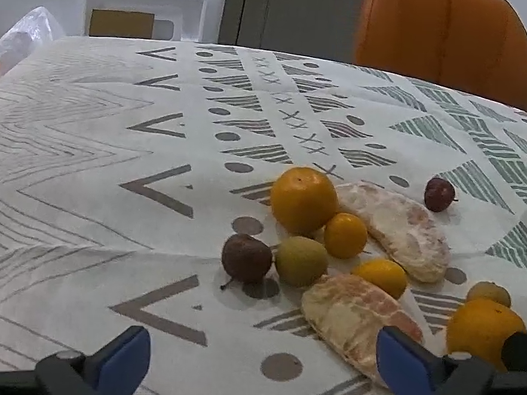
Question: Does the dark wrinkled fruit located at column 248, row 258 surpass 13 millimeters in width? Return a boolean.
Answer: True

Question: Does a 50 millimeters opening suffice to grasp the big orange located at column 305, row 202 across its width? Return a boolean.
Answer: True

